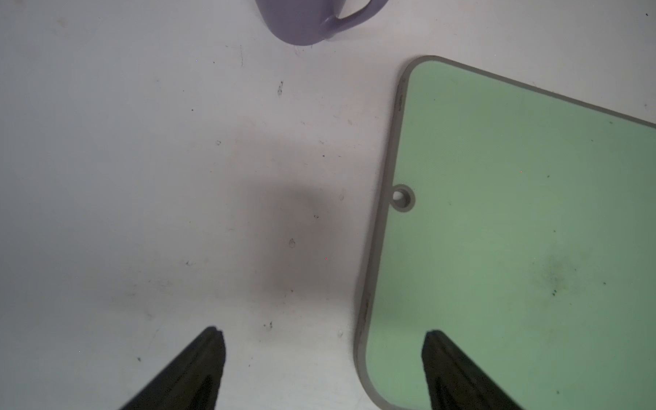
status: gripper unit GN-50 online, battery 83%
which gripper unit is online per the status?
The gripper unit online is GN-50.

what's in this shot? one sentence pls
A green board with a grey edge and a small hole lies on a pale, speckled surface, with part of a purple mug at the top and two dark gripper fingers at the bottom.

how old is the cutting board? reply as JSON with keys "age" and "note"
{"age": null, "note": "can't tell the board's age from a photo"}

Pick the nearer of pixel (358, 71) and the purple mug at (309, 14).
the purple mug at (309, 14)

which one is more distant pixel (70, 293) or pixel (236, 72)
pixel (236, 72)

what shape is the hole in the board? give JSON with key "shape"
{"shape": "round"}

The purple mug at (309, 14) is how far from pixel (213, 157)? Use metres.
about 0.112 meters

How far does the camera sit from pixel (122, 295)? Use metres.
about 0.144 meters

